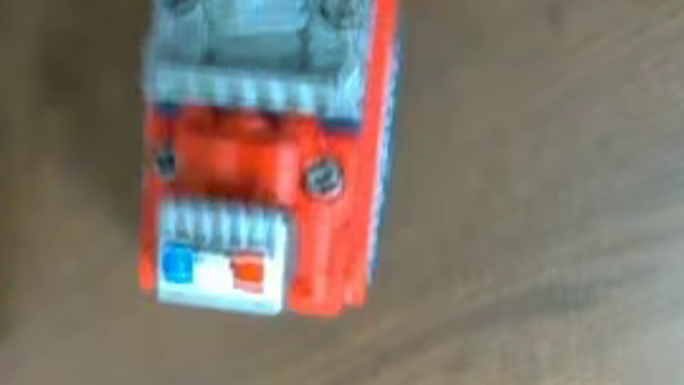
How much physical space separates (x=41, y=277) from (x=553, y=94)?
0.592 ft

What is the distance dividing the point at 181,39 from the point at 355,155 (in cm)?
5.3

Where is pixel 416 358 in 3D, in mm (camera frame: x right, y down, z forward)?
(24, 55, 273)

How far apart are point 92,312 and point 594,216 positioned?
17.0 cm

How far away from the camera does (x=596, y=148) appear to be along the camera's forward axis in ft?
0.845

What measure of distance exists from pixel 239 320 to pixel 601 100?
0.444 ft

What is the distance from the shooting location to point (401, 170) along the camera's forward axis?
264mm

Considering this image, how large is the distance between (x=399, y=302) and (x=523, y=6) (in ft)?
0.328

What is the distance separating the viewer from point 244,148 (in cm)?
19.5

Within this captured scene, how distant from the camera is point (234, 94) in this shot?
19.6 cm

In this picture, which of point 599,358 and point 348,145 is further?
point 599,358

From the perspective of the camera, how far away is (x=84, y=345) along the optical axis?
0.283 meters

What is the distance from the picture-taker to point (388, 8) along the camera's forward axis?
21.9cm

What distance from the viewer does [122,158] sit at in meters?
0.271

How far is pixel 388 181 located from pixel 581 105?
0.205 feet

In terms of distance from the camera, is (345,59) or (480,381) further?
(480,381)

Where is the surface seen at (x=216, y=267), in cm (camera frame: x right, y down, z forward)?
(-2.9, 1.7, 18.7)

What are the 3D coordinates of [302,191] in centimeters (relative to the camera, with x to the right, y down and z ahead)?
(-1.0, 0.0, 20.3)

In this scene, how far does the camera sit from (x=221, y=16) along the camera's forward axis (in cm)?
20.1

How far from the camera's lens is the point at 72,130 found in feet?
0.888
